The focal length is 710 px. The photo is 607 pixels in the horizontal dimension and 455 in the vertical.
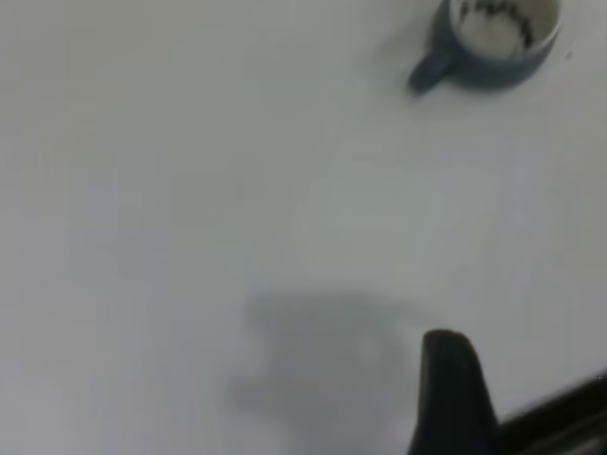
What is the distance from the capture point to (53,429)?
0.421m

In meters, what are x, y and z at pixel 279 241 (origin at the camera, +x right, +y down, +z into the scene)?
(-0.015, 0.009, 0.437)

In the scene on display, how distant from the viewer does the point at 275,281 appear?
43.3 cm

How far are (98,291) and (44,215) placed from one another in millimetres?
59

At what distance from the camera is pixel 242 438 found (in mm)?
417

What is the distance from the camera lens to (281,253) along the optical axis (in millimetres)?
436

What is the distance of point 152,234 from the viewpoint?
441mm

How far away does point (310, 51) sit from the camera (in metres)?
0.461

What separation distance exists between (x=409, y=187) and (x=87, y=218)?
0.652 ft

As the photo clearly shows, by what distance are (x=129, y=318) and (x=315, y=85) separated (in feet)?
0.606

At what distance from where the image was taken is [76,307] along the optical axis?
43.4 centimetres

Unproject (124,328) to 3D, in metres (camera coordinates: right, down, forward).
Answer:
(-0.106, 0.060, 0.431)

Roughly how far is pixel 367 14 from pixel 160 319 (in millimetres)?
235

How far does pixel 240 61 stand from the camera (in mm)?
463

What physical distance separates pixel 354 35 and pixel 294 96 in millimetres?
57

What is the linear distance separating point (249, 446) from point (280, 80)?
0.226m

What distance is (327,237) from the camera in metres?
0.436

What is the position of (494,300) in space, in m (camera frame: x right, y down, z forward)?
(0.115, 0.044, 0.428)
